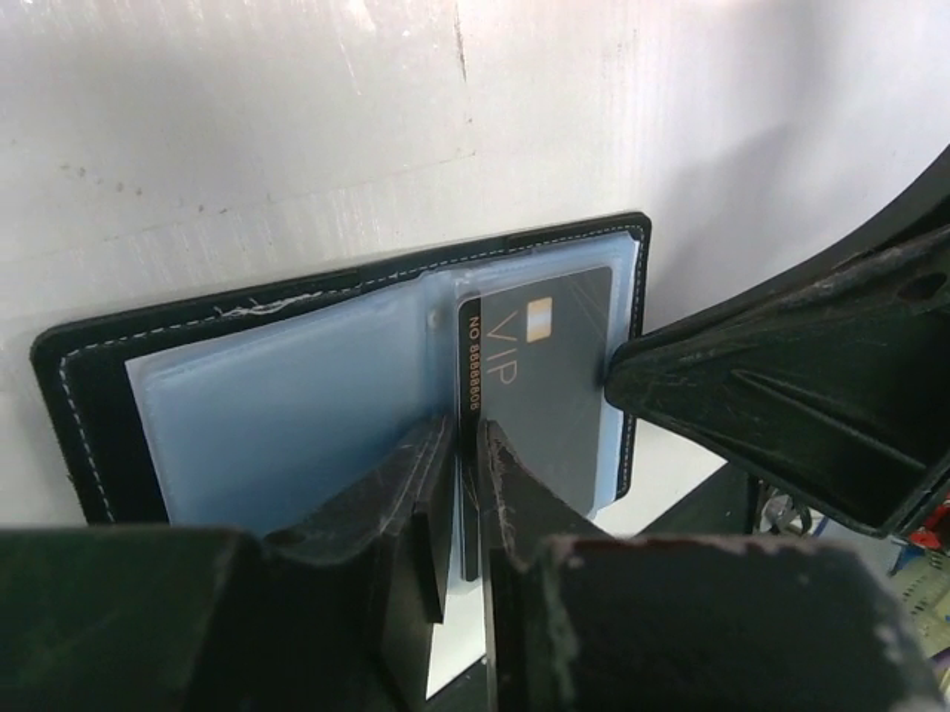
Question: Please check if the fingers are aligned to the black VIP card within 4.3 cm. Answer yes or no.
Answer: yes

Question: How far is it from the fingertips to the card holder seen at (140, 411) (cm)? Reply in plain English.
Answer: Approximately 7.3 cm.

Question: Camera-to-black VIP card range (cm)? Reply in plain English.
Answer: Roughly 15.9 cm from the viewpoint.

